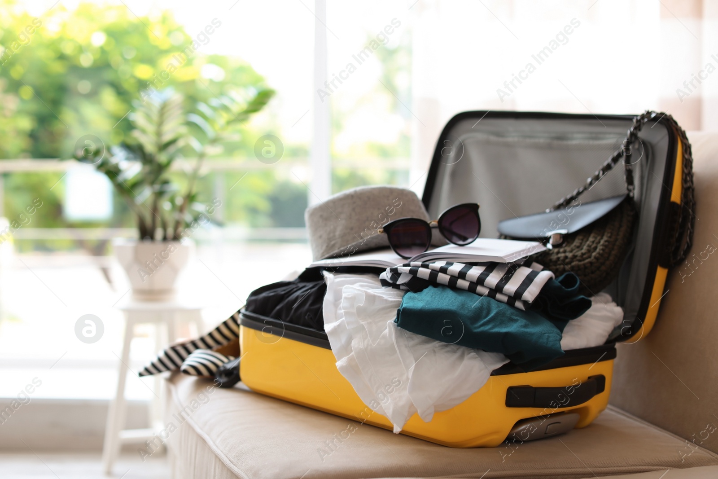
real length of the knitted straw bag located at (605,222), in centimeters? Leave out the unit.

23.4

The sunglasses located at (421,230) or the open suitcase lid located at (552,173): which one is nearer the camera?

sunglasses

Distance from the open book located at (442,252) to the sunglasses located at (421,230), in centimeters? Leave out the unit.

6.5

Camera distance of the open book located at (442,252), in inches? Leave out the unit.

34.3

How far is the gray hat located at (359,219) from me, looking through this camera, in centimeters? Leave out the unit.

101.7

